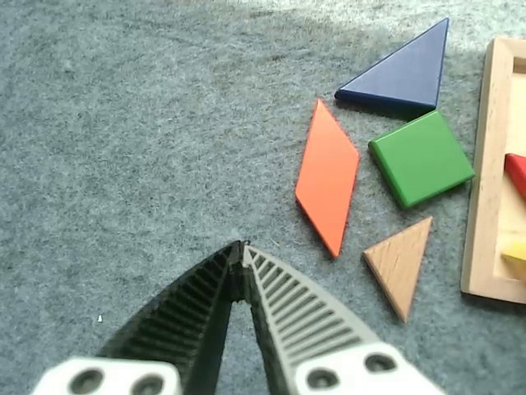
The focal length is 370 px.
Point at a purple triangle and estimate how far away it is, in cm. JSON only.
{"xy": [402, 73], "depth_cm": 17.6}
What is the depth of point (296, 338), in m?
0.083
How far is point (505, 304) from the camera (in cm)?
16.6
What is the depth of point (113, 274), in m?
0.181
